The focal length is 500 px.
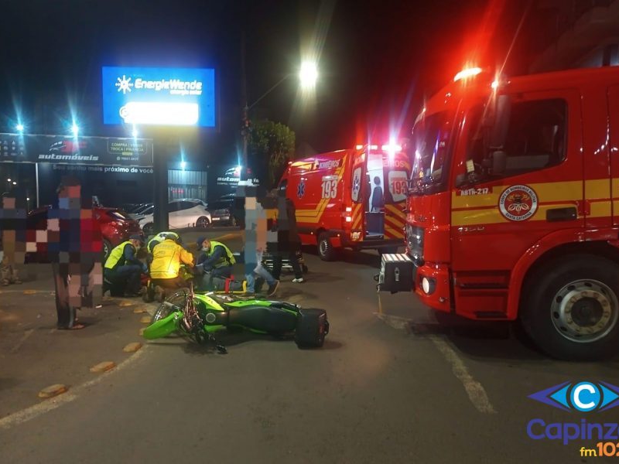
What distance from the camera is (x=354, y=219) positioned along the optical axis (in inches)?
447

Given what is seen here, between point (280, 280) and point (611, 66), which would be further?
point (280, 280)

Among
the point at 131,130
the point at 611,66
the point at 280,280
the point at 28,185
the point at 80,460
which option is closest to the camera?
the point at 80,460

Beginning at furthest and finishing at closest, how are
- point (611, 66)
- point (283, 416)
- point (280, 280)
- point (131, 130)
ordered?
point (131, 130)
point (280, 280)
point (611, 66)
point (283, 416)

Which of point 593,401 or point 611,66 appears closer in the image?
point 593,401

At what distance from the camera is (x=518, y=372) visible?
4723 mm

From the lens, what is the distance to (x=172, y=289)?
780 cm

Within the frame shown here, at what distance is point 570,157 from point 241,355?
12.7ft

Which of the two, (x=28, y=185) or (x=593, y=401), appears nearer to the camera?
(x=593, y=401)

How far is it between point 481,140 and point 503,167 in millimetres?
370

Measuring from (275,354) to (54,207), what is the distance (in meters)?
3.34

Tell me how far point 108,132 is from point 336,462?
31256 millimetres

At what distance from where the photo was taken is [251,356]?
17.3ft

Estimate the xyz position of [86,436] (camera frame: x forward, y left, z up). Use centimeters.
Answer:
(350, 159, -146)

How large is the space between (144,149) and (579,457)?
96.9 feet

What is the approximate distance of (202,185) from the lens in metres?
40.5

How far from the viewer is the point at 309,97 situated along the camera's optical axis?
28.1 m

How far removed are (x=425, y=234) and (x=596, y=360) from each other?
2.05 meters

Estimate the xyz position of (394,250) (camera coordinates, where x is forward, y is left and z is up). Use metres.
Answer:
(11.85, -2.02, -0.43)

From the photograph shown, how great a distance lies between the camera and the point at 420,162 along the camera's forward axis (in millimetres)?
5875

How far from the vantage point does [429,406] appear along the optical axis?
4.00 meters

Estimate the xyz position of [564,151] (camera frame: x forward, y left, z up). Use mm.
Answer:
(4842, -2465, 775)

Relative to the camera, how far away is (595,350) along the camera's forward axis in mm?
4876
